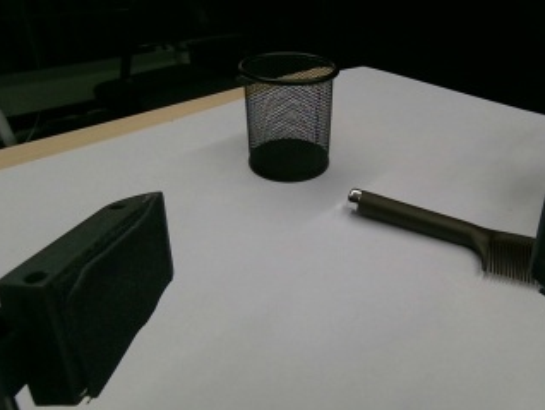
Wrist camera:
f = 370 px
With the gripper opened to 200 millimetres, will the cup at pixel (290,115) fit between the fingers? Write 1 for yes and 0 for no.
1
Guess how far the comb at pixel (432,223) is from the lens. In millimetres, please. Tell me briefly.
About 295 millimetres.
How long do you think the cup at pixel (290,115) is (millimetres)? Tell me briefly.
127 millimetres end to end.
